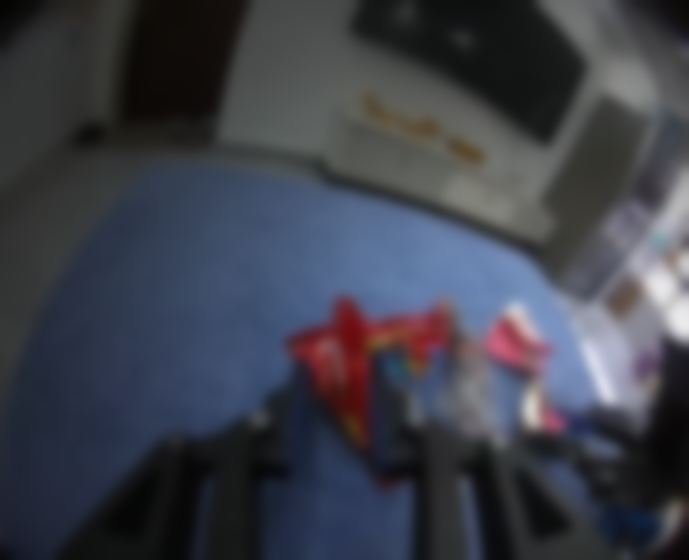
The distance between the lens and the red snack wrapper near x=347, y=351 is 0.1 m.
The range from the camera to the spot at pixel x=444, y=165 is 1.3 m.
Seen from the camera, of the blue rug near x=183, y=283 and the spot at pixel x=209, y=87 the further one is the spot at pixel x=209, y=87.
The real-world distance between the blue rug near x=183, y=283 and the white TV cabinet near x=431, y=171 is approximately 1.4 m.
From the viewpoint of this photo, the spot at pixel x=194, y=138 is 1.4 m away.
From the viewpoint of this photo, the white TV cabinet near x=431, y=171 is 1.3 m away.
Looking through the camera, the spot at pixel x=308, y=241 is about 0.2 m away.
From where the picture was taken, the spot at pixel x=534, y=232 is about 1.7 m away.
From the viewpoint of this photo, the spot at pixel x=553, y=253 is 1.8 m away.
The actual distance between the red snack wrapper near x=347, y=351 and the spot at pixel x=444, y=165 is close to 1.4 m.
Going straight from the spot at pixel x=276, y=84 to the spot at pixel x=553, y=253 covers 2.3 m.
